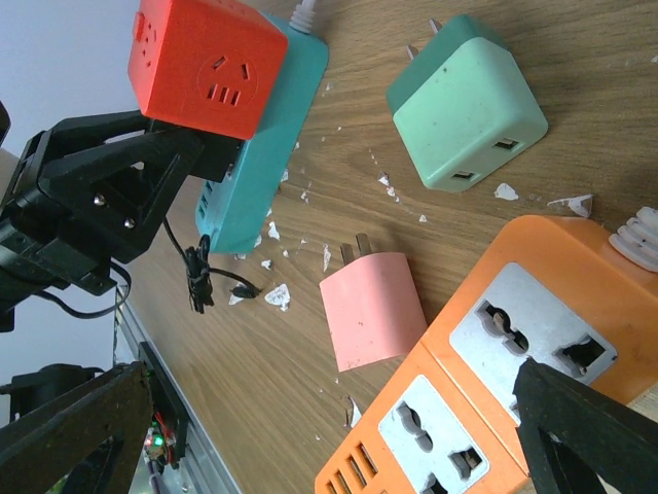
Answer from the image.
Pretend the robot grabs the orange power strip at pixel (494, 340) and brings it to the teal power strip at pixel (262, 154). Does the gripper carry it left or right in the frame?
=> Left
Would a robot that picked up the teal power strip at pixel (262, 154) and carried it to the orange power strip at pixel (494, 340) need to move it farther from the camera or closer to the camera?
=> Closer
Hey, in this wrist-cam shot, is the orange power strip at pixel (494, 340) down or up from the teal power strip at pixel (262, 154)?
=> Down
